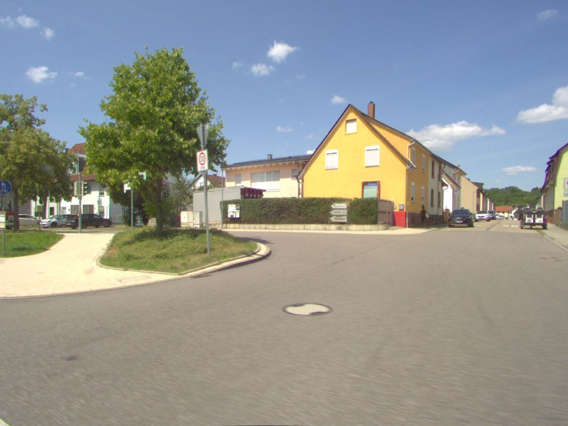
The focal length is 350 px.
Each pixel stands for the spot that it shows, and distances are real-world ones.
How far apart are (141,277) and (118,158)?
6.35 meters

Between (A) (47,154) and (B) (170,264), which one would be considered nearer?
(B) (170,264)

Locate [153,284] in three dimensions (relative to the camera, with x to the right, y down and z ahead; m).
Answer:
(-3.04, 1.60, 7.92)

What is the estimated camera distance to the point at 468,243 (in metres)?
15.8

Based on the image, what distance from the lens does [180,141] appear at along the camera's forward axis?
42.1 ft

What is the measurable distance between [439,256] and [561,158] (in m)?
34.4

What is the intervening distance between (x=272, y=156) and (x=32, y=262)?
33.3m

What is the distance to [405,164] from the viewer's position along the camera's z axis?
27001 mm

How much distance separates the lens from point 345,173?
29.5m

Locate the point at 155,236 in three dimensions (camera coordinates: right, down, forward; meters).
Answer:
(-5.33, 0.93, 14.14)

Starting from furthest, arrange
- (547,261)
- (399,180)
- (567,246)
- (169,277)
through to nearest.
1. (399,180)
2. (567,246)
3. (547,261)
4. (169,277)

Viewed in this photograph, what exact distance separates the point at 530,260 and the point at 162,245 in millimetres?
11780

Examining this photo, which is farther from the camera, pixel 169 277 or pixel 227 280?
pixel 169 277

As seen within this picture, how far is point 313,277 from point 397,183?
20.9 metres

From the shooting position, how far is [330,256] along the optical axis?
39.2ft

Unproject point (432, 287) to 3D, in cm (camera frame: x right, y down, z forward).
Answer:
(289, 141, 698)

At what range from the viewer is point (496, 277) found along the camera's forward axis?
8073 mm

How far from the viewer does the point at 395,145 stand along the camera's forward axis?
28.5m

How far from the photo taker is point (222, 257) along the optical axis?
34.8 feet

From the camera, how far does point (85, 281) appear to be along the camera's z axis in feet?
27.5

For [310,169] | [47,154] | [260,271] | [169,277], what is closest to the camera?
[169,277]

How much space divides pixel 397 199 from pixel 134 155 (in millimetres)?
19651

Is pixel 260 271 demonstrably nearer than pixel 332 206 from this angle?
Yes
